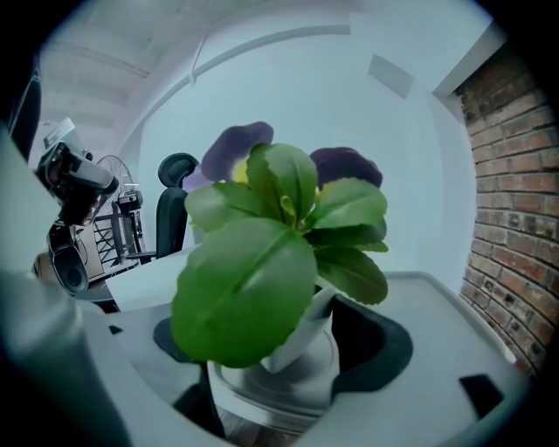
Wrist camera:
Pixel (293, 125) appears at a camera distance of 53.9 centimetres.
The camera sees pixel (166, 159) at a depth of 37.9 centimetres.
The z-distance from the camera to pixel (186, 174) is 51.3 centimetres.
In terms of distance to the camera, between pixel (402, 194) and pixel (279, 137) the larger belongs to pixel (279, 137).
The photo places pixel (187, 120) at a depth of 71.7 centimetres.
The Euclidean distance from pixel (187, 120) to pixel (293, 125) measures 84.6 centimetres.
Pixel (343, 141) has a depth from the camera of 49.0 centimetres.
